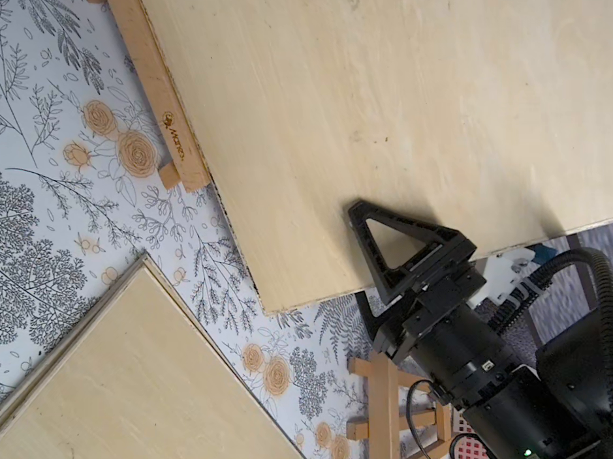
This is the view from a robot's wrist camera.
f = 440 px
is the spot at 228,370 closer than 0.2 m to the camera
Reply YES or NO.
NO

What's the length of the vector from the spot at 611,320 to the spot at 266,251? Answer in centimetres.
Estimated: 23.6 cm.

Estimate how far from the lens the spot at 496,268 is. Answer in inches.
Approximately 14.4 in.

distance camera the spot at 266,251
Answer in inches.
Looks like 15.3 in.

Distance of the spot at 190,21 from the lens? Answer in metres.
Around 0.341 m.

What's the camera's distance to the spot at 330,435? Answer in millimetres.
Depth: 530 mm.

